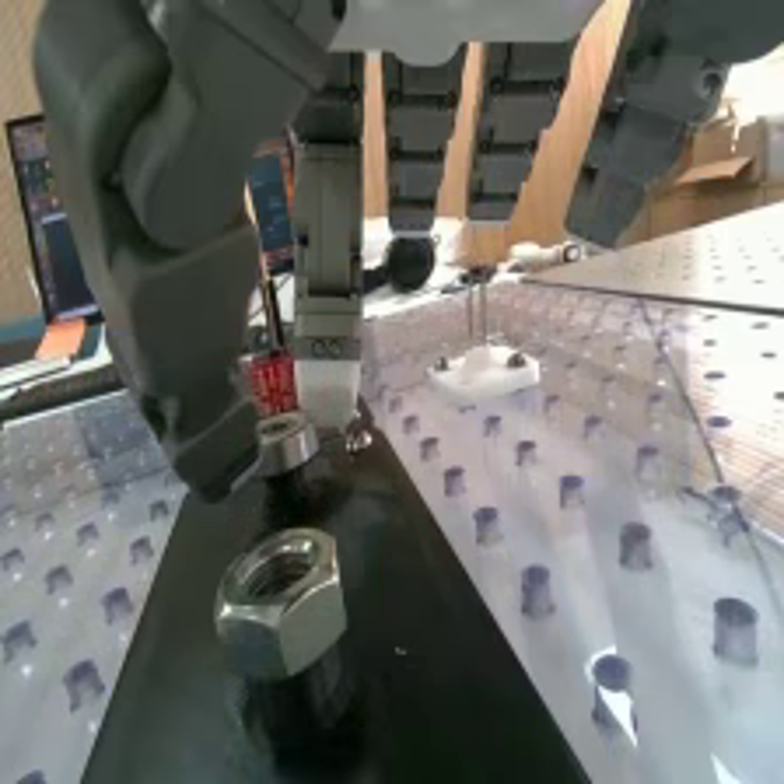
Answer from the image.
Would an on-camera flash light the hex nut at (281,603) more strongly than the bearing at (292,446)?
Yes.

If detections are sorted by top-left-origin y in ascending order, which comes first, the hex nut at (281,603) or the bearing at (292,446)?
The bearing.

